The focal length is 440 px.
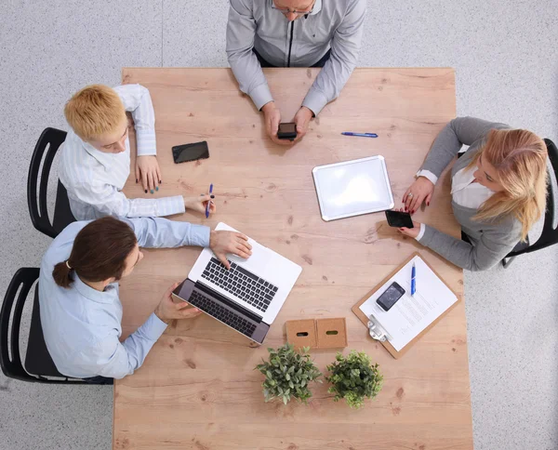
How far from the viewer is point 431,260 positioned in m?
1.48

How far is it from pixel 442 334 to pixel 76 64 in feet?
7.37

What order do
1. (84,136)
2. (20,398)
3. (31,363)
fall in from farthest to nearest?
(20,398) → (31,363) → (84,136)

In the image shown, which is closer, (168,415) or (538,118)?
(168,415)

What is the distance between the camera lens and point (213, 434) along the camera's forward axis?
4.44 ft

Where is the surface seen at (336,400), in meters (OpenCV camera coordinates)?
(0.17, 0.53, 1.33)

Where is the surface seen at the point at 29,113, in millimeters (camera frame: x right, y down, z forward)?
(-1320, -587, 2330)

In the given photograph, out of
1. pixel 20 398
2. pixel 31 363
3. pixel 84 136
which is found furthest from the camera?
pixel 20 398

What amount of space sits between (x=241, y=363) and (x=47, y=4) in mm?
2271

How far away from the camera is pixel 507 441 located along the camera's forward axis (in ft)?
6.81

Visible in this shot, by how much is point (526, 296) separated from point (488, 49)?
53.1 inches

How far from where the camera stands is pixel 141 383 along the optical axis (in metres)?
1.38

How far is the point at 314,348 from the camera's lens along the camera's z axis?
140 cm

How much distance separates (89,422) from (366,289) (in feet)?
4.85

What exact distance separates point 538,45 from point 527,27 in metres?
0.12

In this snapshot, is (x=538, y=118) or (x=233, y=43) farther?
(x=538, y=118)

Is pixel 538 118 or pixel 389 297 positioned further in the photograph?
pixel 538 118

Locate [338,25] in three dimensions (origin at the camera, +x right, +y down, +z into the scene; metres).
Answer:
(0.22, -0.73, 1.61)

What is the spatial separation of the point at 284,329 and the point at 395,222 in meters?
0.50

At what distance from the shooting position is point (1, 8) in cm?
243

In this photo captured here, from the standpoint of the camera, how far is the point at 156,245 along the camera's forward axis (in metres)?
1.44

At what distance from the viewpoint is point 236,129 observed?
157 cm

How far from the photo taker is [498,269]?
2.21 m
